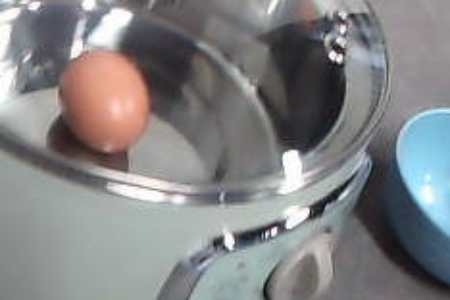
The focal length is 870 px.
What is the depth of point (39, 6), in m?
0.470
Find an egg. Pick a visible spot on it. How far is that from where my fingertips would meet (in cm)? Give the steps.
Where the fingertips would meet: pixel (197, 252), depth ≈ 13.3 cm
Egg: pixel (104, 99), depth ≈ 42.3 cm
Forward = object depth − fingertip depth = 42.3 − 13.3 = 29.0 cm
Right of the fingertips ≈ -4.5 cm
Down from the fingertips ≈ -1.6 cm
Straight-line distance = √(forward² + right² + down²) = √(29.0² + (-4.5)² + (-1.6)²) = 29.4 cm
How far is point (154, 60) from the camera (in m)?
0.504
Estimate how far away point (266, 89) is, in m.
0.497
